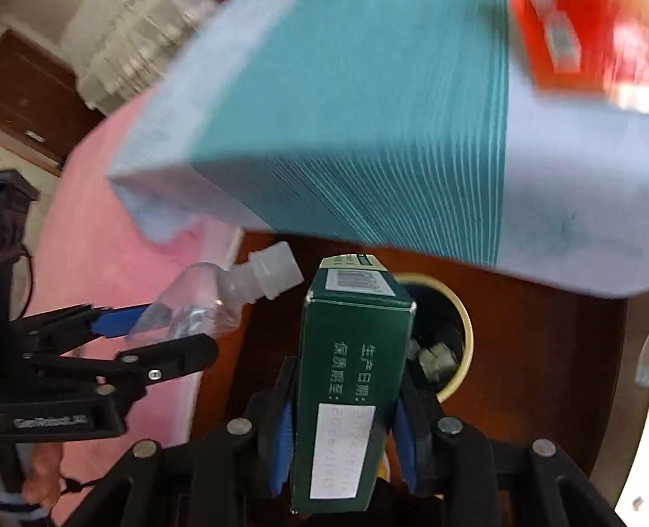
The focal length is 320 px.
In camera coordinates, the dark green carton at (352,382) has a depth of 9 centimetres.
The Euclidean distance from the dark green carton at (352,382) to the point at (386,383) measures 1 centimetre.
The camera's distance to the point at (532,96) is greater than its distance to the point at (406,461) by 5 centimetres.
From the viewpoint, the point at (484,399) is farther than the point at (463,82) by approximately 48 centimetres.
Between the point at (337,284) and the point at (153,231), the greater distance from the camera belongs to the point at (153,231).
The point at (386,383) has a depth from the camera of 9 centimetres.
